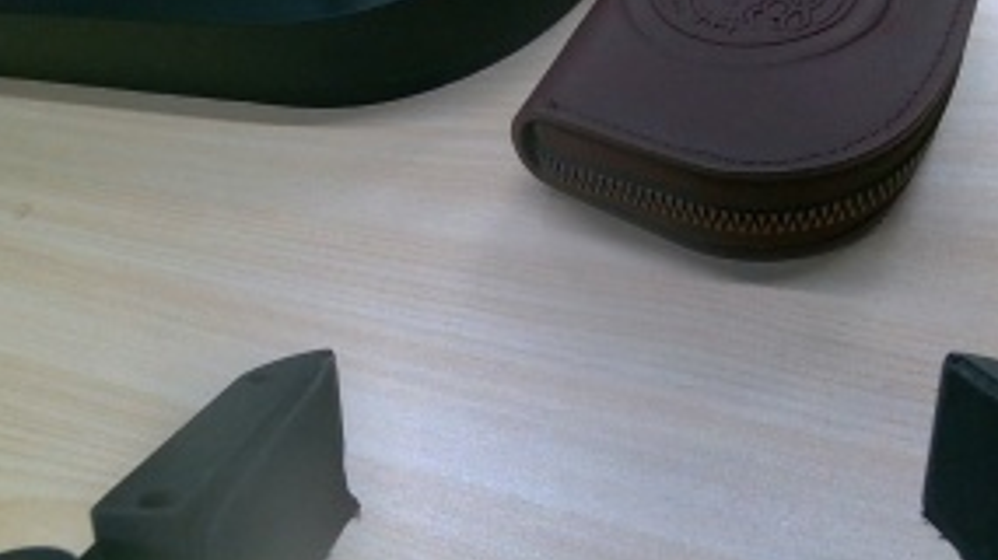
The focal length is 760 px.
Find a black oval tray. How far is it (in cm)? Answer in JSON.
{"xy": [253, 33], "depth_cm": 20.3}
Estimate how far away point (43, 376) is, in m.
0.190
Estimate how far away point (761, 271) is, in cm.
16.7
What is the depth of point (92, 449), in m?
0.176
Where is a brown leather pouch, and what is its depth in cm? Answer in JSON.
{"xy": [730, 113], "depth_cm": 15.5}
